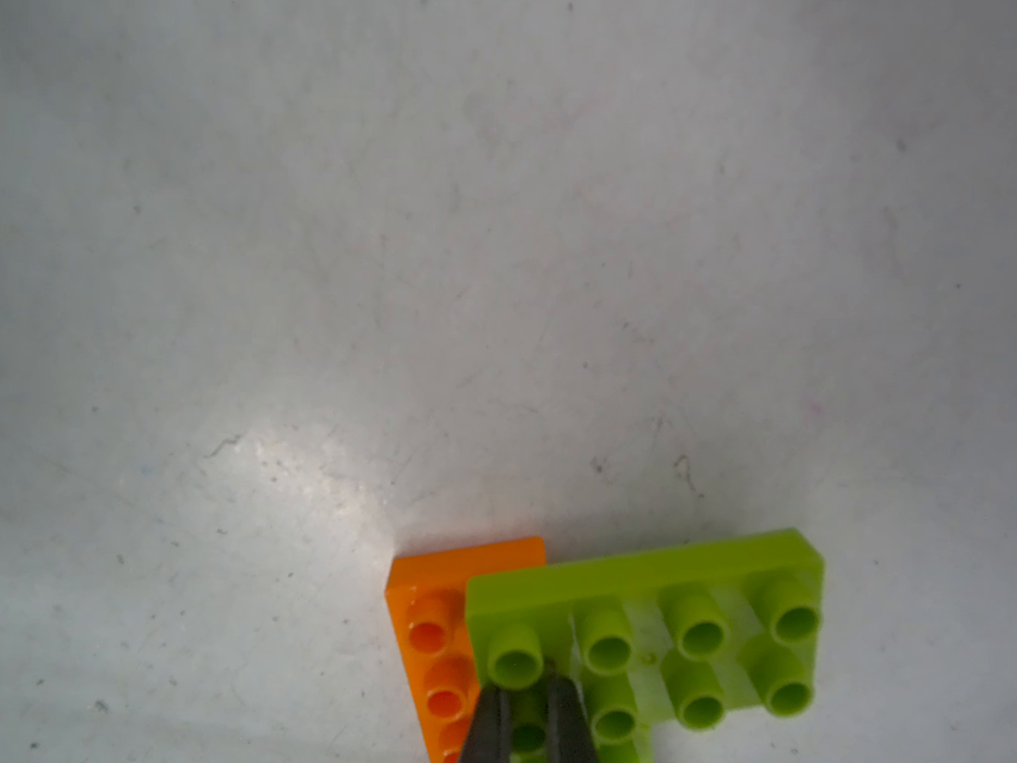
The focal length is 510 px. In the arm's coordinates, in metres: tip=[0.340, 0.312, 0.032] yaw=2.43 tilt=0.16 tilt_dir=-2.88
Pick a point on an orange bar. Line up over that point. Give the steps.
Orange bar: pixel (435, 653)
Spot straight below the gripper: (534, 715)
Gap right in the picture ~ -0.018 m
Gap up in the picture ~ 0.009 m
Picture right, in the arm's axes = (cos(yaw), sin(yaw)) = (cos(2.43), sin(2.43)) = (-0.757, 0.653)
Picture up, in the arm's axes = (-sin(yaw), cos(yaw)) = (-0.653, -0.757)
Move = gap right * picture right + gap up * picture up = -0.018 * (-0.757, 0.653) + 0.009 * (-0.653, -0.757) = (0.008, -0.019) m
Target = tip + move = (0.340, 0.312) + (0.008, -0.019) = (0.348, 0.293) m
Length of the move = sqrt(0.008**2 + (-0.019)**2) = 0.021 m
Already lined up (within 0.02 m)? 0.021 >= 0.02, so no
